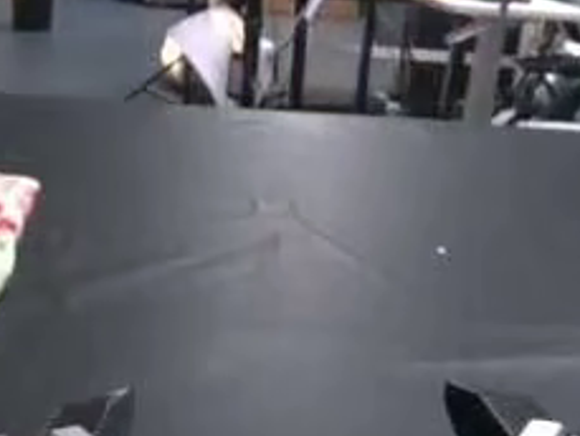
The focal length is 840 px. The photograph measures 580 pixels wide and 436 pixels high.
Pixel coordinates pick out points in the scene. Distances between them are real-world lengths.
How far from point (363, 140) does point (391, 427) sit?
0.424 metres

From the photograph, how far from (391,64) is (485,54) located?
100.76 inches

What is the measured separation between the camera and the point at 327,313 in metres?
0.448

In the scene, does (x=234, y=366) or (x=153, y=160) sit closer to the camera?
(x=234, y=366)

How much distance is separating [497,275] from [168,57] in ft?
12.591

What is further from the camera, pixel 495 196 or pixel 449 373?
pixel 495 196

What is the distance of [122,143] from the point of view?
68.2 centimetres

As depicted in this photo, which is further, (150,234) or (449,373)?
(150,234)

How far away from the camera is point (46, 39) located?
16.338 ft

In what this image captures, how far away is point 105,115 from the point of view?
29.30 inches

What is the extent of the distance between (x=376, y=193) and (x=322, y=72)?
3.578m

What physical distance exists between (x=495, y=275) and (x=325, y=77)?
3.653 metres

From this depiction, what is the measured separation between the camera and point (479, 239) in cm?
56.3

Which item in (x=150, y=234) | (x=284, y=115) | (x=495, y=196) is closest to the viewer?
(x=150, y=234)

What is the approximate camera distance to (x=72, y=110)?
0.753 meters

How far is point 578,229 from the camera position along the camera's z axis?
59.8 centimetres

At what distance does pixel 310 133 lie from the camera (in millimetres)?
753

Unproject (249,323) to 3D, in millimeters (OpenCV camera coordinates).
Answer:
(-21, 54, 432)

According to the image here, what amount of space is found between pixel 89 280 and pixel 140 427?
0.444ft

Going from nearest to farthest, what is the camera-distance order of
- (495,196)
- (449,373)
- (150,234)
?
(449,373), (150,234), (495,196)

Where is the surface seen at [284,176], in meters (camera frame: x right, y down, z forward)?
(-0.005, -0.032, 0.647)

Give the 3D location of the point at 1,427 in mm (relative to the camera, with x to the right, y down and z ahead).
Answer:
(-116, 84, 330)

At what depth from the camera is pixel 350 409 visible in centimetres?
36.8
